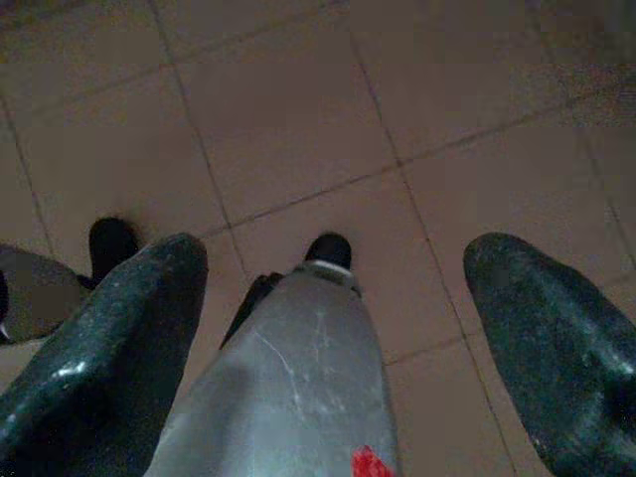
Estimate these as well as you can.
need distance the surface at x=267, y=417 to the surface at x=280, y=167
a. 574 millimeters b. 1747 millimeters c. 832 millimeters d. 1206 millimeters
a.
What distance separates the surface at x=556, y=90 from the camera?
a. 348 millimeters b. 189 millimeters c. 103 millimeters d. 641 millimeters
d.
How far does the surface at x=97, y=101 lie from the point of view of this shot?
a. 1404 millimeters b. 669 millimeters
b.
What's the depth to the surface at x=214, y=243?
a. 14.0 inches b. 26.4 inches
b.
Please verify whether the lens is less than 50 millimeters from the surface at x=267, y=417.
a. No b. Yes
a.
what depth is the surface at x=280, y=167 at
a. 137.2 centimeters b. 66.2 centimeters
b.
